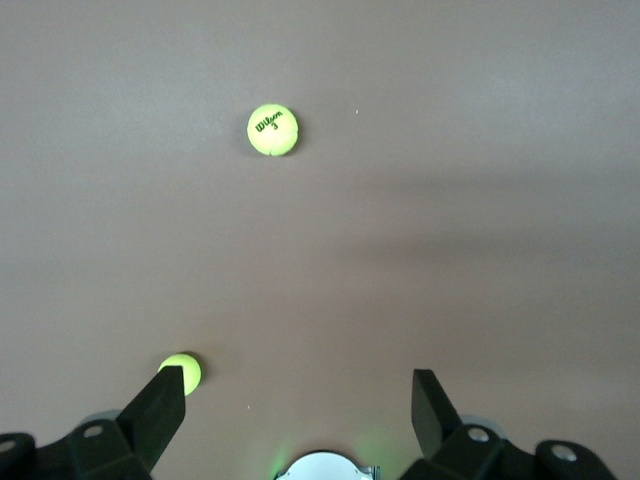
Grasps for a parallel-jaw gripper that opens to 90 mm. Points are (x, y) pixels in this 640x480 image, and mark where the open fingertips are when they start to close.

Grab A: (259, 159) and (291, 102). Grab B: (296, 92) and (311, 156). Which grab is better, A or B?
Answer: A

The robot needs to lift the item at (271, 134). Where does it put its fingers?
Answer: [[266, 161], [280, 98]]

